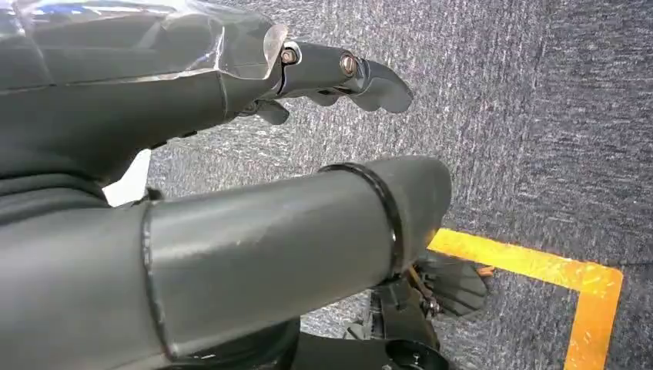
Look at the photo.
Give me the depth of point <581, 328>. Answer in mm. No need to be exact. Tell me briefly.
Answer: In camera coordinates, point <581, 328> has a depth of 481mm.
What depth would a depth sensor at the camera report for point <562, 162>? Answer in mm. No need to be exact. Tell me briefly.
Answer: The distance from the camera to point <562, 162> is 506mm.
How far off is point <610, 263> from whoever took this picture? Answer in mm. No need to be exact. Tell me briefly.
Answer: From the viewpoint of this photo, point <610, 263> is 469mm away.
